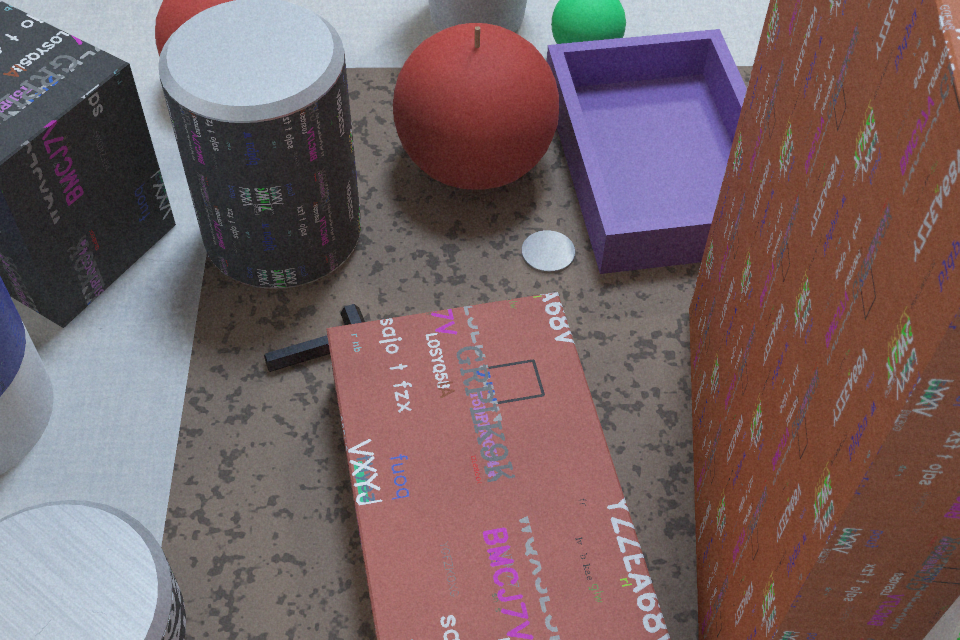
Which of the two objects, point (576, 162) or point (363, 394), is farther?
point (576, 162)

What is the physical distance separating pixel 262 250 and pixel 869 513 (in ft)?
1.03

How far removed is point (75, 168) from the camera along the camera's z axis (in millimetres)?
469

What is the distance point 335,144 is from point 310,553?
0.544 ft

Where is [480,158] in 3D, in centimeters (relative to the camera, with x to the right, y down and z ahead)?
(0.0, -7.3, 52.0)

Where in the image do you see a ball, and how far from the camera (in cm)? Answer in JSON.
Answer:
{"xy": [587, 20], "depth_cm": 59.4}

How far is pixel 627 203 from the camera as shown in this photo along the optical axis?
557 millimetres

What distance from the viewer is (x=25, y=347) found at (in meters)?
0.46

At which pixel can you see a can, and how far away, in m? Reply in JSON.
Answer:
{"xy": [265, 139], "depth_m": 0.448}

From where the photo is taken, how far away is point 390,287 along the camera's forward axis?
52.7 centimetres

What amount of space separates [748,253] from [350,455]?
162mm

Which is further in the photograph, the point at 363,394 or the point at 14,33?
the point at 14,33

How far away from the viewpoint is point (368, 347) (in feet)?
1.50

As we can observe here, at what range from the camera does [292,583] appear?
43.8 cm

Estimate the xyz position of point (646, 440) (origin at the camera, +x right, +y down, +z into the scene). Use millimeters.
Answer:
(69, 50, 479)

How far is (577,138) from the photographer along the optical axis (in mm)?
549

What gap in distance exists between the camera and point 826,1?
30.7 cm

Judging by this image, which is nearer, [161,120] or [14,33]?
[14,33]

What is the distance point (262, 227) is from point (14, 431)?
0.422ft
